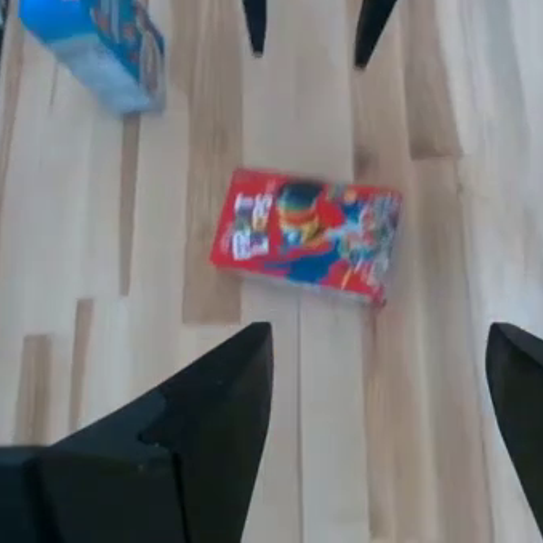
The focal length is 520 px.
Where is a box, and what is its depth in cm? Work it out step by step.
Location: (305, 233)
Opposite edges: (223, 211), (391, 248)
Apparent size = sqrt((391 - 223)**2 + (248 - 211)**2) = 172 px
Physical size ~ 11.9 cm
Distance from the camera = focal length * physical size / apparent size = 520 * 11.9 / 172 = 36.0 cm
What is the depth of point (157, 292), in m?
0.398
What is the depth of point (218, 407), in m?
0.070
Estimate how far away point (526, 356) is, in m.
0.087
